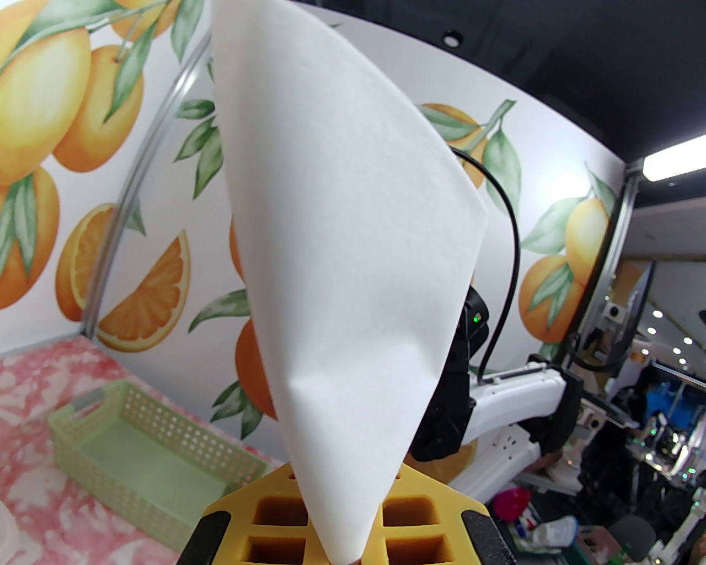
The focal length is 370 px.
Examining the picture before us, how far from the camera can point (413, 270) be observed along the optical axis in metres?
0.060

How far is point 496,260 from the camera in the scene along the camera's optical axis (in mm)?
688

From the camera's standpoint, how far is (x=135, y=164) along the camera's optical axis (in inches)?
27.36

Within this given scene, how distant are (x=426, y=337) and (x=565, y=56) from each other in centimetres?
353.1

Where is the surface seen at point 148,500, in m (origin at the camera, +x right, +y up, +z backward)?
(-0.225, -0.249, -0.323)

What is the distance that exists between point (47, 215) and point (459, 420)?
716mm

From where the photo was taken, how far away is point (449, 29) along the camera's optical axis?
2846mm

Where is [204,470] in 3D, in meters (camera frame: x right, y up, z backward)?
(-0.230, -0.310, -0.527)

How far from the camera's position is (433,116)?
2.227 ft

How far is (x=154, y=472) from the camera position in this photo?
45.9 centimetres

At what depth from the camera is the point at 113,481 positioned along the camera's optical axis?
12.75 inches

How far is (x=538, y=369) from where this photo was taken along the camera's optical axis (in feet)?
1.301

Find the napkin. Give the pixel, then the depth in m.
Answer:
(342, 243), 0.054 m

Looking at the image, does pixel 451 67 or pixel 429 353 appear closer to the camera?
pixel 429 353

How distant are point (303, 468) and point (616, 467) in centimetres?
375.0

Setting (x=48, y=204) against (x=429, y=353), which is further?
(x=48, y=204)

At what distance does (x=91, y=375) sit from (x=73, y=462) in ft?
1.006
